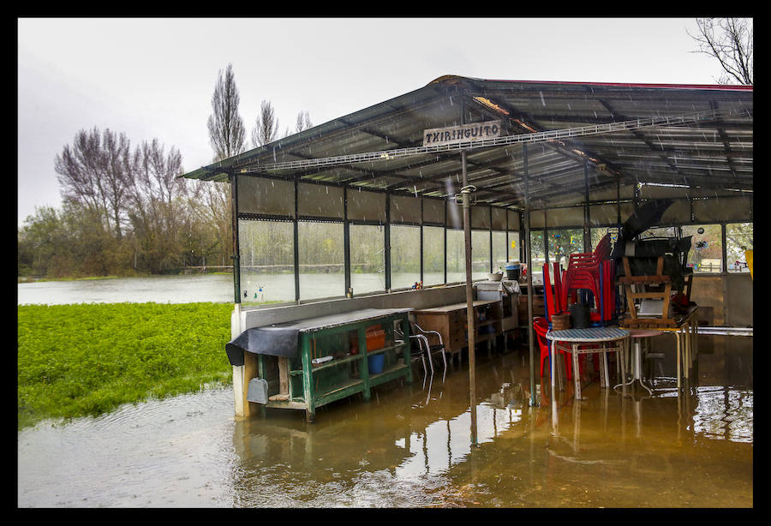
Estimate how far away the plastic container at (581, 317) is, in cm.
646.9
